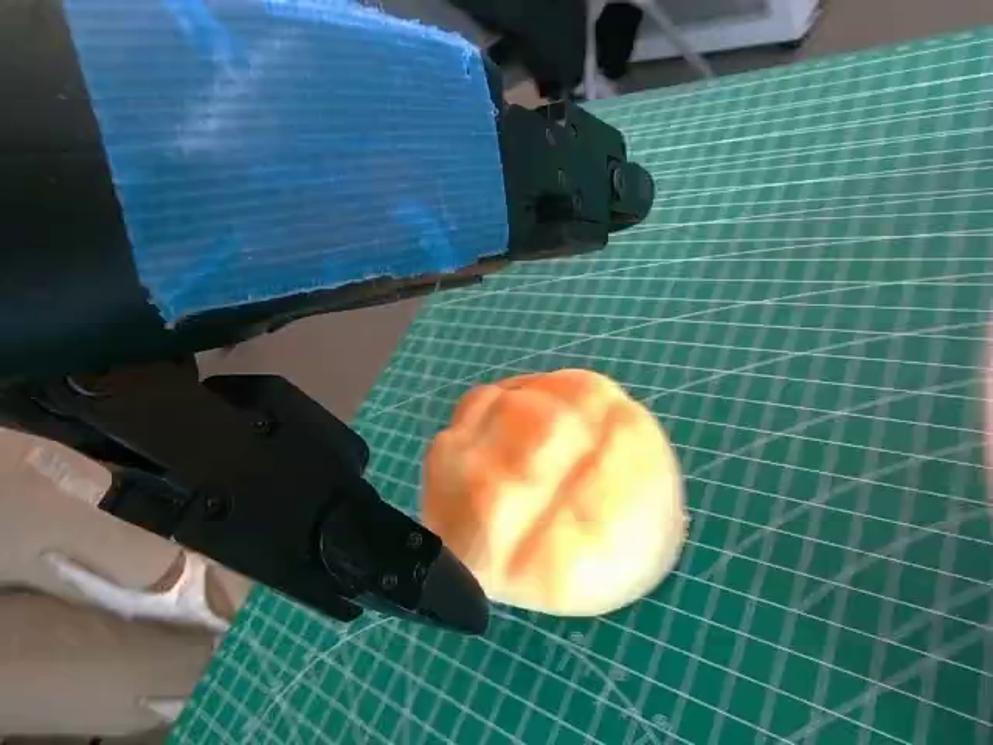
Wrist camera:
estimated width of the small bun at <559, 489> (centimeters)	7
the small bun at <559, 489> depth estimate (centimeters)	16
